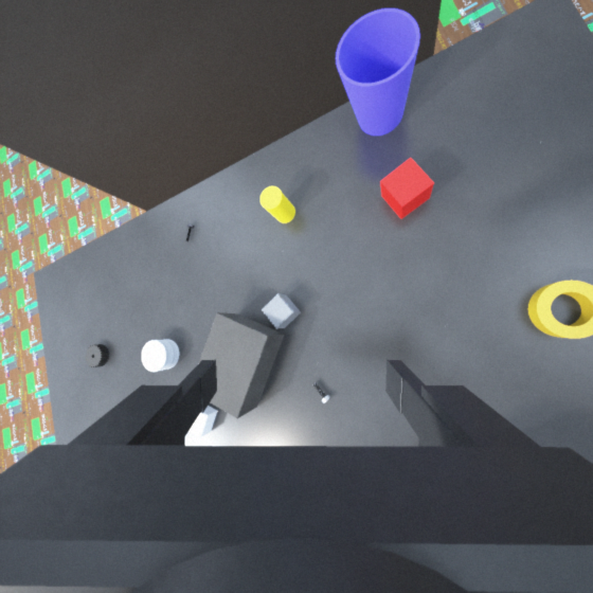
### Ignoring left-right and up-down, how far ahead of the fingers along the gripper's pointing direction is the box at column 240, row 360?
Around 156 millimeters to go.

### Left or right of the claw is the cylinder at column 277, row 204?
Left, that's it.

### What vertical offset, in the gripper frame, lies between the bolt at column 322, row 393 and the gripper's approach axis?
Move 90 millimeters down.

